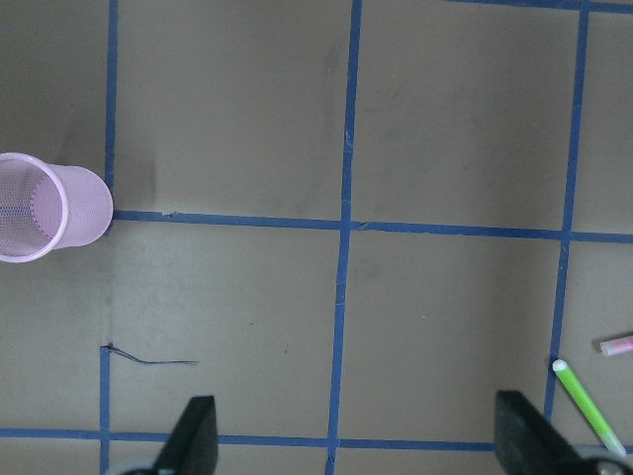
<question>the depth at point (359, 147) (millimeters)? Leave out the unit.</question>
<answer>478</answer>
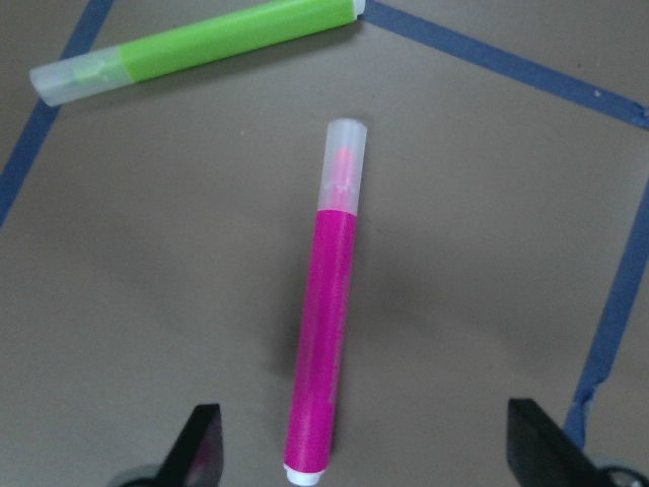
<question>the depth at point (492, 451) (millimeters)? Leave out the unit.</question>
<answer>174</answer>
